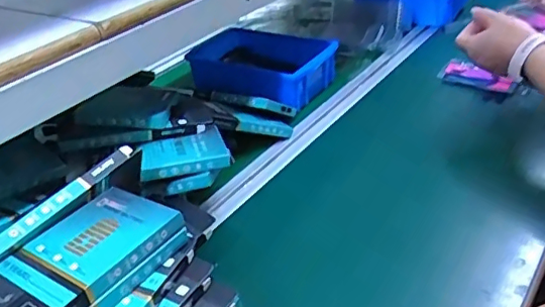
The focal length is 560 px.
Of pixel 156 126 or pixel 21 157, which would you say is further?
pixel 156 126

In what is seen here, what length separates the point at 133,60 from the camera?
50.23 inches

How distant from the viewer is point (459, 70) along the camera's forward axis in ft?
2.572

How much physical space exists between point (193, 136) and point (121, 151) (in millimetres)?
105

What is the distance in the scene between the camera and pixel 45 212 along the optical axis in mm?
412

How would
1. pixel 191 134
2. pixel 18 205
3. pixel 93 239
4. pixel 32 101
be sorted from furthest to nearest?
pixel 32 101 → pixel 191 134 → pixel 18 205 → pixel 93 239

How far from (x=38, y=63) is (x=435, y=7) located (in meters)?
0.745

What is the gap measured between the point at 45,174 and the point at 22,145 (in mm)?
44

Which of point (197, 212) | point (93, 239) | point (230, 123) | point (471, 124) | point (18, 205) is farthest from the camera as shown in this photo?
point (471, 124)

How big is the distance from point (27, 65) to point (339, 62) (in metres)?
0.517

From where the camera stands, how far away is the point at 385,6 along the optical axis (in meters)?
0.927

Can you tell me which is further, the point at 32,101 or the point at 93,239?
the point at 32,101

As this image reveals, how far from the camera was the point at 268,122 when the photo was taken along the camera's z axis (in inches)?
27.18

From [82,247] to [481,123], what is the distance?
56.5cm

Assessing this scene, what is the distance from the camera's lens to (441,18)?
0.981 metres

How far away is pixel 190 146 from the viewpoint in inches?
21.59

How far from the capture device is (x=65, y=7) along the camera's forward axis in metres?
0.543

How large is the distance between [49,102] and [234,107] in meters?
0.624

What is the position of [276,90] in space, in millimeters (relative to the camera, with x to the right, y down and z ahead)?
(5, -87, 774)

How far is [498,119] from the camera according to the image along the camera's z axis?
74.0 cm

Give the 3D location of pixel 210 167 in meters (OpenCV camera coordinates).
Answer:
(-0.058, 0.013, 0.529)

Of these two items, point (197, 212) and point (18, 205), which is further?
point (197, 212)

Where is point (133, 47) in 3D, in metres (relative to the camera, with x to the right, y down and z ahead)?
(-0.313, -0.238, 1.270)
